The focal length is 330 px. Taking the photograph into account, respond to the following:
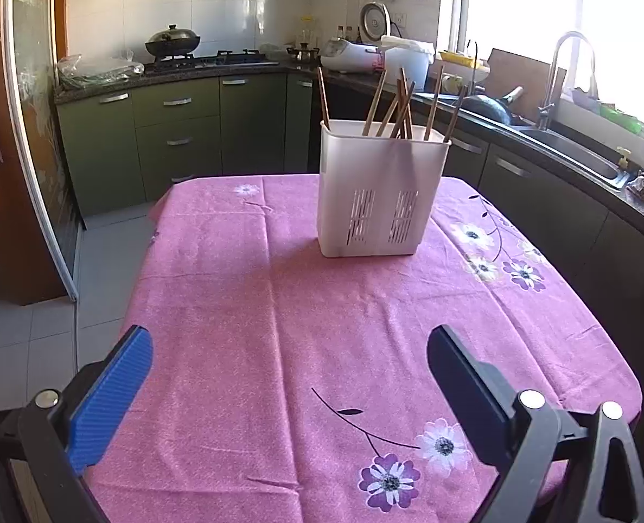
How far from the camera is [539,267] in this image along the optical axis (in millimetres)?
439

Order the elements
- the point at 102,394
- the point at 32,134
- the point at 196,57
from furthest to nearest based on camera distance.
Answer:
the point at 196,57 → the point at 32,134 → the point at 102,394

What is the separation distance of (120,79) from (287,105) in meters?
0.953

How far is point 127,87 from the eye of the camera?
49.16 inches

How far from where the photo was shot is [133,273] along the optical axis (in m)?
1.357

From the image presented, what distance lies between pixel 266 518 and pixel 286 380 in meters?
0.123

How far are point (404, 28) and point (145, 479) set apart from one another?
204.6cm

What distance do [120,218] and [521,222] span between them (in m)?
1.935

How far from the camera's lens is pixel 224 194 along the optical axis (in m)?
0.522

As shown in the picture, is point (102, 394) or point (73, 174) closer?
point (102, 394)

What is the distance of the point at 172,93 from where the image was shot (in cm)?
139.4

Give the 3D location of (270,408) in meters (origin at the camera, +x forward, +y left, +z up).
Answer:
(0.250, 0.039, -0.120)

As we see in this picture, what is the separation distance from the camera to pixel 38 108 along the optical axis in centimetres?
90.0

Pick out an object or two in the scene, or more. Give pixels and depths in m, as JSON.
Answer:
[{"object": "wok", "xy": [173, 43], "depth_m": 1.349}, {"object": "pink flowered tablecloth", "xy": [293, 343], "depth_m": 0.306}, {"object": "white slotted utensil holder", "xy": [380, 199], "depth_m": 0.368}]

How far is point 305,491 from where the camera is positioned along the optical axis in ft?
0.648

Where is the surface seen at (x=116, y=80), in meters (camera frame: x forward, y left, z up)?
(1.256, 1.014, 0.900)

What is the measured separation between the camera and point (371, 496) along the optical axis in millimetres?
198

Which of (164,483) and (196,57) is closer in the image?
(164,483)
